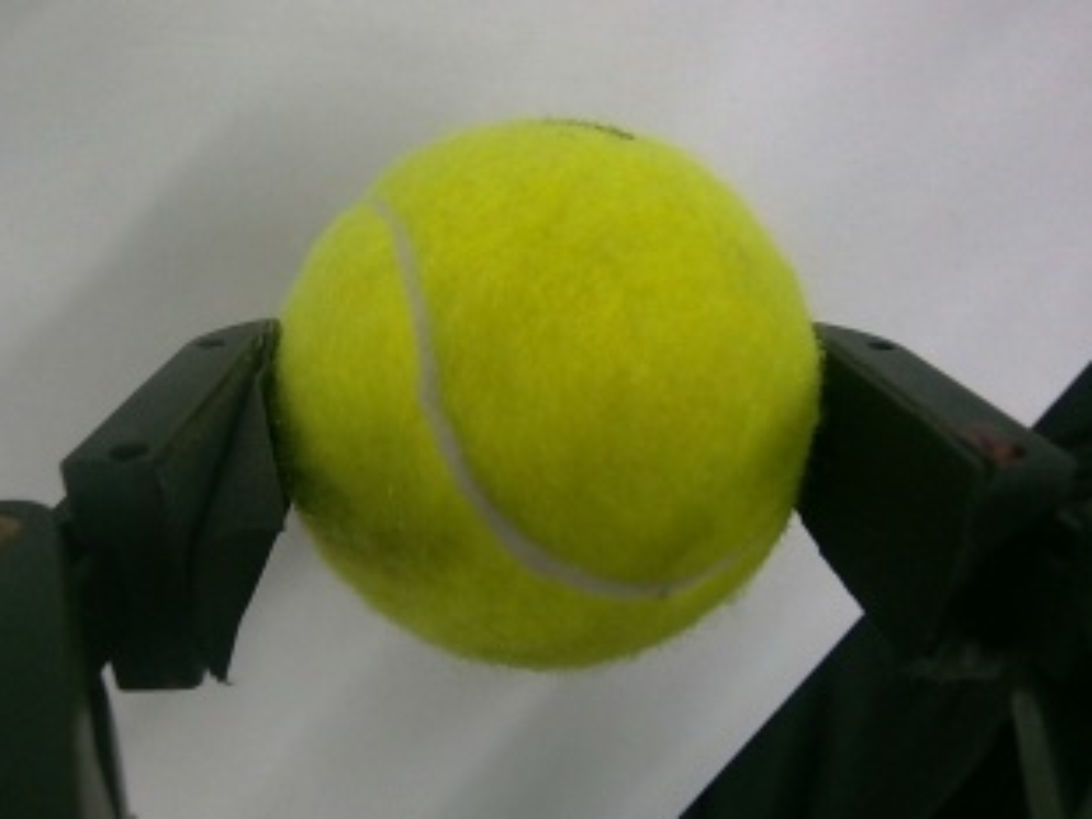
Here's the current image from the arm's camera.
Please work out how wide the yellow-green tennis ball near (547,348) is. (in inches) Tell me briefly.
Answer:
The yellow-green tennis ball near (547,348): about 2.2 in.
The yellow-green tennis ball near (547,348) — depth? (in inches) Tell me briefly.
Answer:
Looks like 2.6 in.
